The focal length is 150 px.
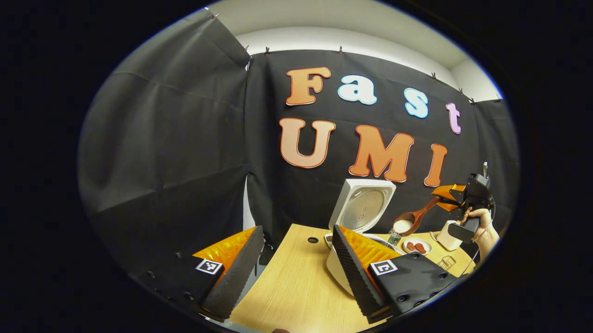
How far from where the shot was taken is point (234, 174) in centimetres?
81.8

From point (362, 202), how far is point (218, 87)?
896mm

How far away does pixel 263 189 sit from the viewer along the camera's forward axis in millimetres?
1011

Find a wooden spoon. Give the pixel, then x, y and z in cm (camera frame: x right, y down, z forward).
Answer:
(414, 218), at (34.0, 16.4, 30.0)

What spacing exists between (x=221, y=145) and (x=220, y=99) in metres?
0.288

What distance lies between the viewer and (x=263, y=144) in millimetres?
943

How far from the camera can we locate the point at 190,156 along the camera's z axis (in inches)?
19.14

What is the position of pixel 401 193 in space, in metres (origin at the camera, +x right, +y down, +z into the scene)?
(0.645, 0.175, 0.726)

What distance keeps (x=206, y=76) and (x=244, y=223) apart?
3.630 feet

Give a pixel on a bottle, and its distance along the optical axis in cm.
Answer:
(394, 237), 52.5 cm

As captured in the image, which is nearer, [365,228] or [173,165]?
[173,165]

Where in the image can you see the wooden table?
(296,286)

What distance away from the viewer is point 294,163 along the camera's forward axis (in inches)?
35.28

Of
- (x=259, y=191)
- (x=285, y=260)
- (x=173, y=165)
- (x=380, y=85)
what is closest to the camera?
(x=173, y=165)

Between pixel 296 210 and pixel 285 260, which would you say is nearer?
pixel 285 260

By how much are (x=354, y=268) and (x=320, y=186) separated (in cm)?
80.6

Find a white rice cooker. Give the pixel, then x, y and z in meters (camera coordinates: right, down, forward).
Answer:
(336, 273), at (0.136, 0.408, 0.370)

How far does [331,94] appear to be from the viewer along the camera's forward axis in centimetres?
76.0

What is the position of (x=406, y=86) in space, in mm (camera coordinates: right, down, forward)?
(722, -609, 624)

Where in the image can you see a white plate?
(417, 247)

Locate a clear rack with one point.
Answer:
(445, 262)

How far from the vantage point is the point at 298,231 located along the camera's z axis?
774 millimetres

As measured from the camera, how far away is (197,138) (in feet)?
1.693
